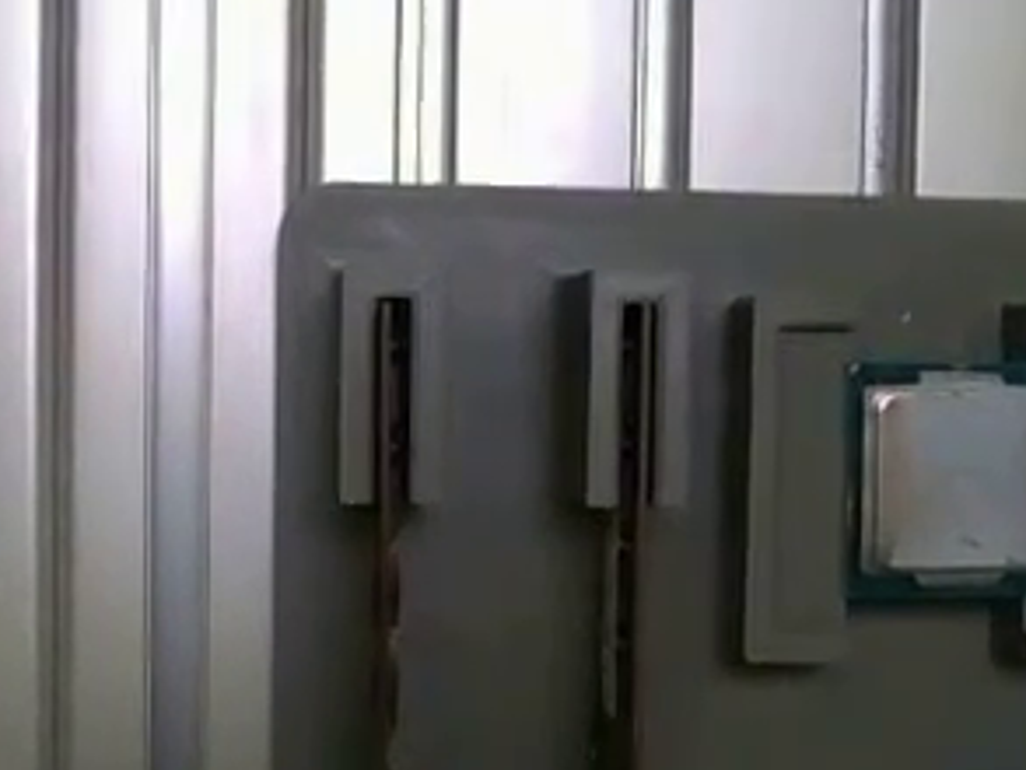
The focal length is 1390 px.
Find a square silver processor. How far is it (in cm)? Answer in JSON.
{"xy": [957, 446], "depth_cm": 21.5}
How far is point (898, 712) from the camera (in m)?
0.229
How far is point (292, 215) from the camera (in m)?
0.222
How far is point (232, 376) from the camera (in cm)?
22.5
